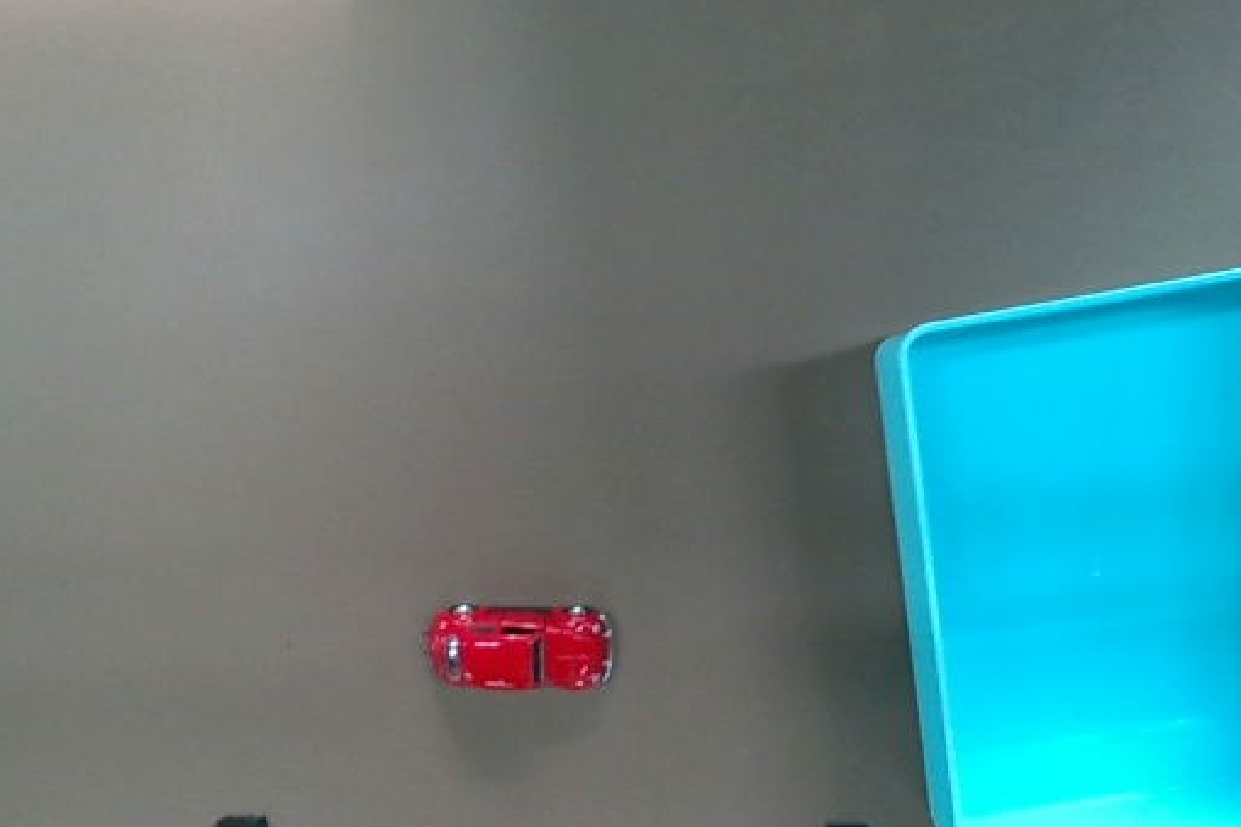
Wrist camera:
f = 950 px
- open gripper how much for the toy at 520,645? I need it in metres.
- 0.045 metres
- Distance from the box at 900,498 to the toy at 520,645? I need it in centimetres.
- 22.0 centimetres
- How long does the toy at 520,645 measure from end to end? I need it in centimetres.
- 10.2 centimetres
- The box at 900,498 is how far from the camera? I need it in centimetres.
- 50.9 centimetres
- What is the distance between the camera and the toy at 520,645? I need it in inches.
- 20.2 inches
